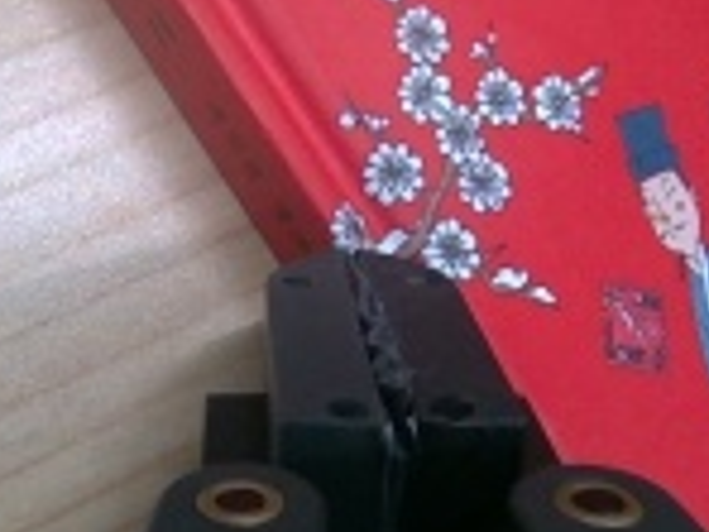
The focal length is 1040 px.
Q1. Distance from camera: which is greater, the spot at pixel (x=395, y=529) or the spot at pixel (x=160, y=117)?
A1. the spot at pixel (x=160, y=117)

Q2. When you look at this picture and think about how far things are from the camera, which would you say is nearer, the spot at pixel (x=634, y=31) or the spot at pixel (x=45, y=198)?
A2. the spot at pixel (x=45, y=198)

Q3. Tell me the distance between the camera and the spot at pixel (x=687, y=472). In cm, please.
A3. 11.1 cm

Q4. Depth reading at the spot at pixel (x=308, y=155)? In cm, please.
A4. 9.7 cm

Q5. distance from camera to the spot at pixel (x=74, y=141)? In cm, please.
A5. 10.5 cm

Q6. How far off is the spot at pixel (x=395, y=529) from the spot at pixel (x=308, y=155)? In cm, please.
A6. 3.8 cm

Q7. Find the distance between the spot at pixel (x=634, y=31) and the spot at pixel (x=160, y=117). In cm, please.
A7. 5.9 cm

